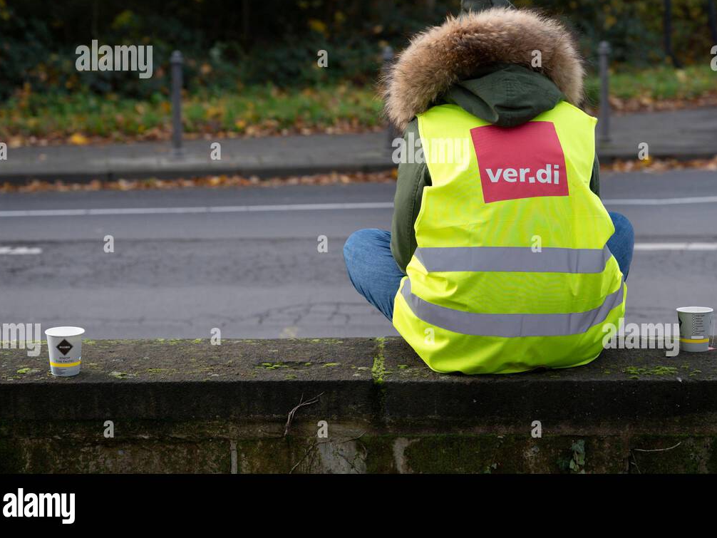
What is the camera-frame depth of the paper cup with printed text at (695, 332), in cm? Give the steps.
Edges: (695, 306), (695, 352)
True size parallel to the image plane ≈ 15.2 cm
Apparent size = 352 - 306 = 46 px
Focal length ≈ 1190 px
Depth = focal length × true size / apparent size = 1190 × 15.2 / 46 = 393.2 cm
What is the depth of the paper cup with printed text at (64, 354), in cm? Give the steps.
Edges: (64, 326), (64, 377)
True size parallel to the image plane ≈ 15.5 cm
Apparent size = 377 - 326 = 51 px
Depth = focal length × true size / apparent size = 1190 × 15.5 / 51 = 361.7 cm
